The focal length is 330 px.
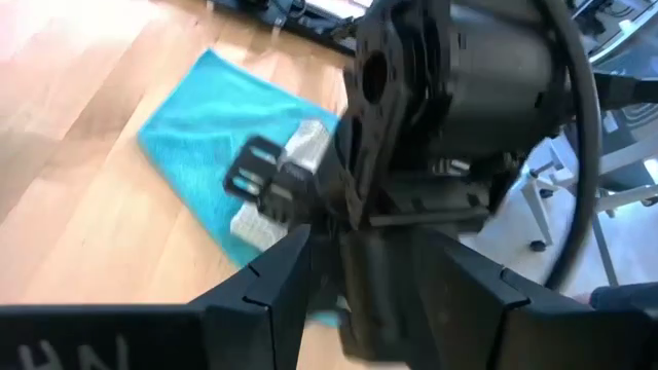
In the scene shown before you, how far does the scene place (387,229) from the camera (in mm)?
145

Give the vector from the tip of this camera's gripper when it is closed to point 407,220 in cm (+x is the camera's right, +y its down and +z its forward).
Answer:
(2.1, -0.6, 2.8)

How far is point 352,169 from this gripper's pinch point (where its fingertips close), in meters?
0.043

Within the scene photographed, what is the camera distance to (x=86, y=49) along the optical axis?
418 millimetres

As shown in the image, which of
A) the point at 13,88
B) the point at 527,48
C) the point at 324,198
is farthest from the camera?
the point at 13,88

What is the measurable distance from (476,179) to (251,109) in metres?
0.375

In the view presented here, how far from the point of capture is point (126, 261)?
32.8 cm

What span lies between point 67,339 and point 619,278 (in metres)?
2.382

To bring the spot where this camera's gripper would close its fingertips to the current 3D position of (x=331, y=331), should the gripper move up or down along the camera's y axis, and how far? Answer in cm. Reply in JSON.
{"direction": "down", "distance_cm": 13.9}

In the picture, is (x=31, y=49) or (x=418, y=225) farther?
(x=31, y=49)

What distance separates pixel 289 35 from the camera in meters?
0.559

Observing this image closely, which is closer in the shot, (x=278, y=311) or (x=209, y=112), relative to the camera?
(x=278, y=311)

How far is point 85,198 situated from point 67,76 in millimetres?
166

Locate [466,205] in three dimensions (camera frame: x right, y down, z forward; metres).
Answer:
(0.058, 0.007, 0.143)

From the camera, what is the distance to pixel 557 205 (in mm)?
1819

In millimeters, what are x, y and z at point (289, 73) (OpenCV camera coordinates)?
(-67, -180, 520)

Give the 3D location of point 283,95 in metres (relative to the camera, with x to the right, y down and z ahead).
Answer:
(-0.073, -0.138, 0.494)

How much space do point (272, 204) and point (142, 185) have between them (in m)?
0.185

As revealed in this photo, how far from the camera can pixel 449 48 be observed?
10.0cm

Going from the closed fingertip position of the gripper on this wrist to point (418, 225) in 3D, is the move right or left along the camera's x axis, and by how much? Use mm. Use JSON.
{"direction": "right", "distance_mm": 27}

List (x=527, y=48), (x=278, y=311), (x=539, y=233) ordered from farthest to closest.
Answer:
(x=539, y=233), (x=527, y=48), (x=278, y=311)

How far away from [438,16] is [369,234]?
0.286ft

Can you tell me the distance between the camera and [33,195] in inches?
12.83

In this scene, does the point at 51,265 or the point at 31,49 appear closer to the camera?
the point at 51,265

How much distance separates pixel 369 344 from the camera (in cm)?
14.5

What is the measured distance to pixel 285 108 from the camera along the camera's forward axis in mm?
483

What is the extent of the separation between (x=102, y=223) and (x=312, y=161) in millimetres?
248
